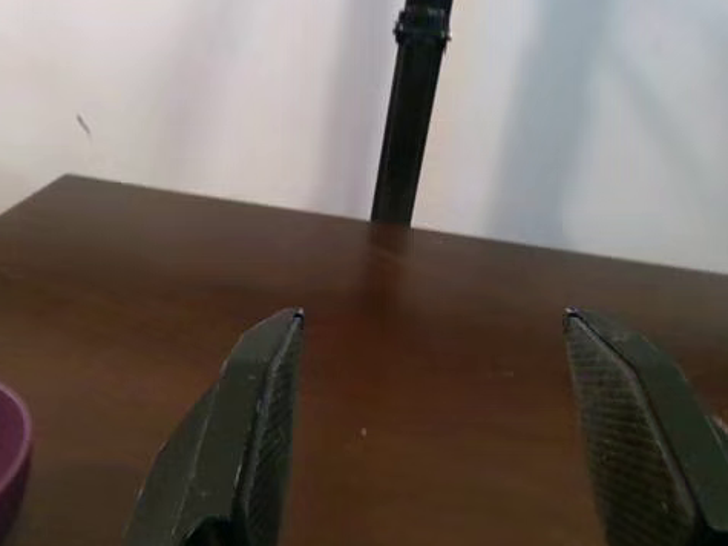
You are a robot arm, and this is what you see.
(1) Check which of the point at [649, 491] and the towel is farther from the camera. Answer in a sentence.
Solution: I don't see the towel anywhere in the frame.
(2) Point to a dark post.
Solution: [419, 59]
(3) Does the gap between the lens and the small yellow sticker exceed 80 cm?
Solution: The camera can't see the small yellow sticker from here.
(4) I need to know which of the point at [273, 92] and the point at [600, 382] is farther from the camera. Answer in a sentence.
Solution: The more distant is the point at [273, 92].
